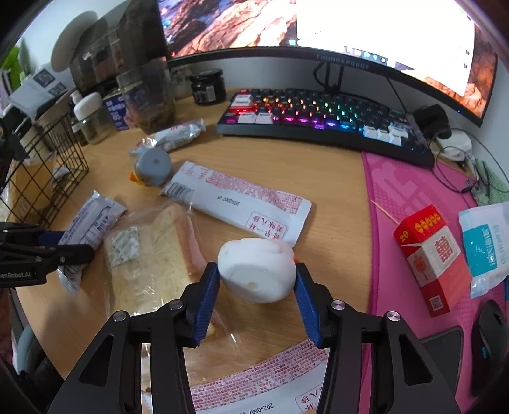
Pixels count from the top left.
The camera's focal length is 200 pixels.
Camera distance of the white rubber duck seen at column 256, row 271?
10.0 cm.
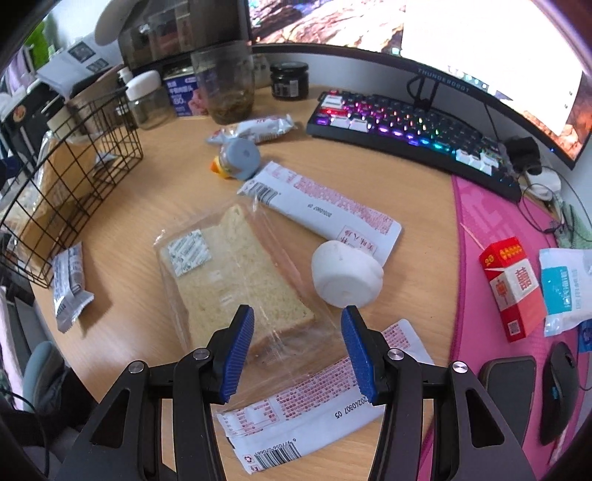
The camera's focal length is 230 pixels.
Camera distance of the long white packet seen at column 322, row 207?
18.8 cm.
